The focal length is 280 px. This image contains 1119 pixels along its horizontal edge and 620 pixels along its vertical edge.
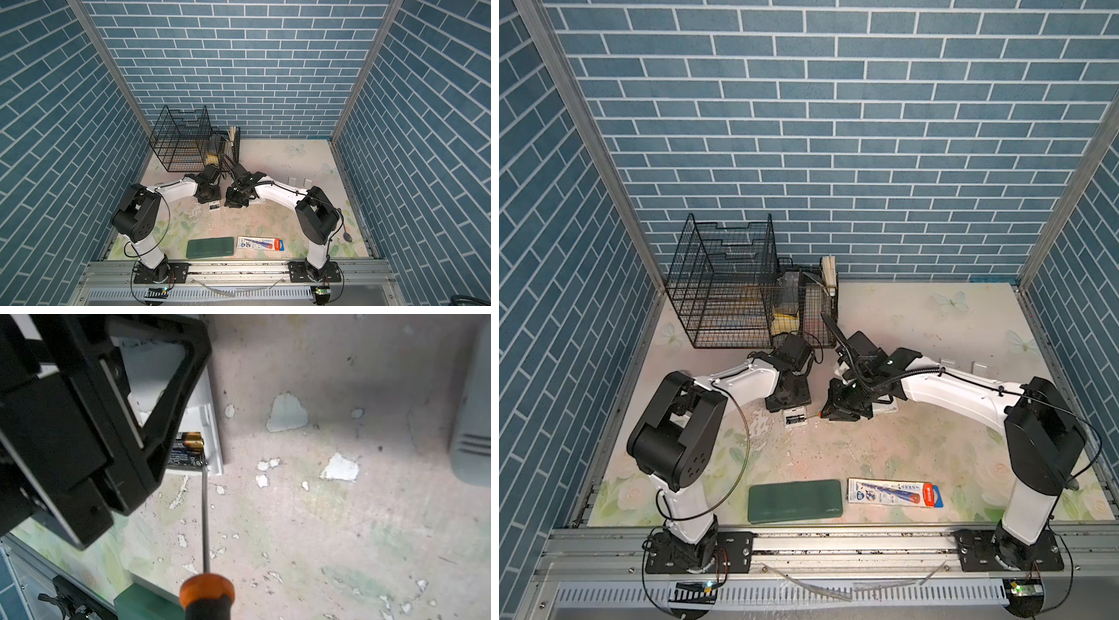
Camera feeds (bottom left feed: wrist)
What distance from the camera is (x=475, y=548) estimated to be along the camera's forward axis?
0.128 metres

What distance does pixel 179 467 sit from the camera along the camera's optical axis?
0.565 ft

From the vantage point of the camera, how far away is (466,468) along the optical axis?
10.8 cm

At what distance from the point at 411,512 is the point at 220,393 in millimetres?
105

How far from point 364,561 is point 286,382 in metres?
0.093

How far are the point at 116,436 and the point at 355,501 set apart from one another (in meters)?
0.112

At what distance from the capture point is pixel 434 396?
11.8 centimetres

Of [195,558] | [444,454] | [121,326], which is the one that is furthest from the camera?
[195,558]

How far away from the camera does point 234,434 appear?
162mm

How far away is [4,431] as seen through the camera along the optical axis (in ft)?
0.202

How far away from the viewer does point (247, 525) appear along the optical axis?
179 millimetres

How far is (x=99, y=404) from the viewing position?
0.081 metres

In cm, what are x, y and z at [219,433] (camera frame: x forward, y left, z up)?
(16.6, 1.6, 1.8)

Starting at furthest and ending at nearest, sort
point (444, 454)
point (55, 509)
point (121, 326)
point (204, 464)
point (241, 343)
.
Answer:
point (204, 464) > point (241, 343) > point (444, 454) > point (121, 326) > point (55, 509)

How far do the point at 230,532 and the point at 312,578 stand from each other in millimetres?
56

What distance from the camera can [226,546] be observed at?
19.4 centimetres

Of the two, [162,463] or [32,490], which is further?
[162,463]

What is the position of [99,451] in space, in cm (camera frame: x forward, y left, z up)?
(8.2, 4.5, 0.4)

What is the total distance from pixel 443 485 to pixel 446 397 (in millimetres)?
32

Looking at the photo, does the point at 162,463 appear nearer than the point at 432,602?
Yes

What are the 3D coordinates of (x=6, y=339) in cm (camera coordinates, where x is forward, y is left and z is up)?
(6.6, 6.1, 3.1)

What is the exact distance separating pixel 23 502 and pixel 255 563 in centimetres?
14.0

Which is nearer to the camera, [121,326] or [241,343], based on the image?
[121,326]
